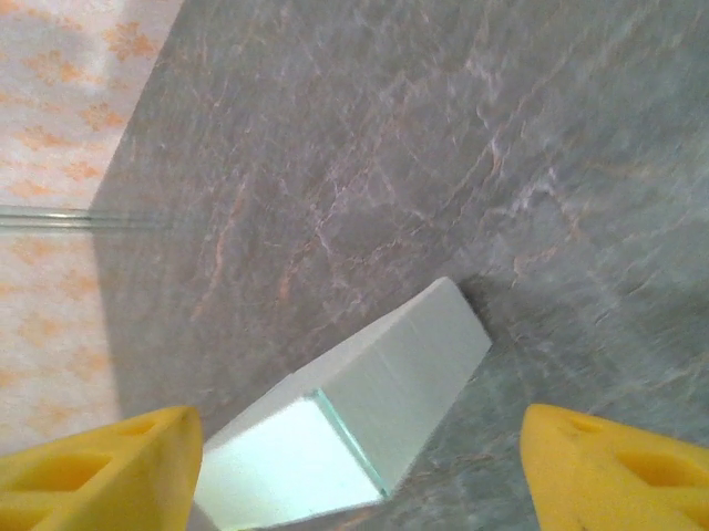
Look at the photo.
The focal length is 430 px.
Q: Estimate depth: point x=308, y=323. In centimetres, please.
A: 31.8 cm
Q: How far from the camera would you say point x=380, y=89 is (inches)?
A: 10.2 in
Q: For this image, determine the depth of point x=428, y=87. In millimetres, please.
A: 233 mm
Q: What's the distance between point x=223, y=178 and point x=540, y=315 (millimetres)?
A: 316 mm
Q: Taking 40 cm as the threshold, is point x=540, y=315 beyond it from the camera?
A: No
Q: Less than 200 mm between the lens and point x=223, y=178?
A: No
